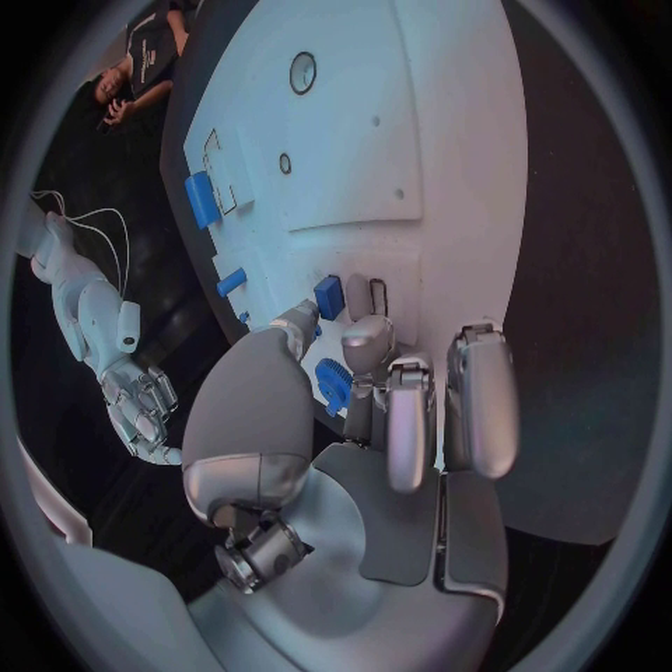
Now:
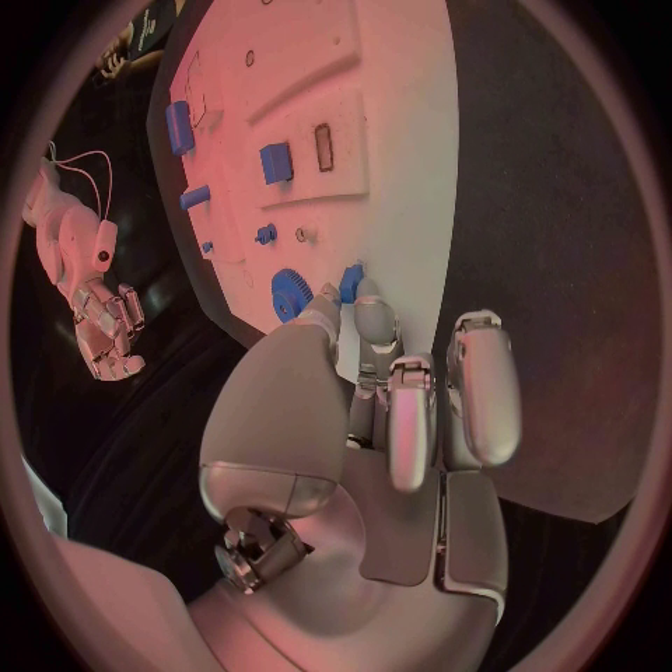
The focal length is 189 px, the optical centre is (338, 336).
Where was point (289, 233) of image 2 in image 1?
[334, 335]
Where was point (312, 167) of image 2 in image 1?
[365, 307]
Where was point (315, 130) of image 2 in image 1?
[370, 279]
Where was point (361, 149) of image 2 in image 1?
[415, 310]
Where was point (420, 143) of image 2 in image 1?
[469, 316]
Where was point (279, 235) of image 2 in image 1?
[324, 335]
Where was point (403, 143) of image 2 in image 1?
[454, 312]
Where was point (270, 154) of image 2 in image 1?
[324, 297]
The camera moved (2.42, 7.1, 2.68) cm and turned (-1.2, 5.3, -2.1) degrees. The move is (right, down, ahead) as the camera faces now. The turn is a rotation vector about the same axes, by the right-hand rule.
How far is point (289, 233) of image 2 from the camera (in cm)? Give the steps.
Same point in image 1: (334, 335)
Lens distortion: too large to triangulate
Depth ≈ 15.7 cm
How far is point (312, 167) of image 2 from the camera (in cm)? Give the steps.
Same point in image 1: (365, 307)
Lens distortion: too large to triangulate
Depth ≈ 10.5 cm
